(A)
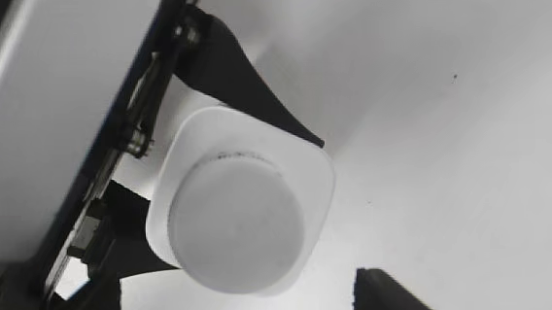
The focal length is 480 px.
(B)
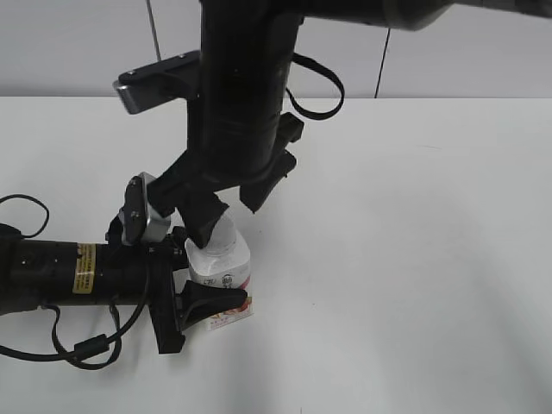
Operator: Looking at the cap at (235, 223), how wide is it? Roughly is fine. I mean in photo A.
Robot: roughly 61 millimeters
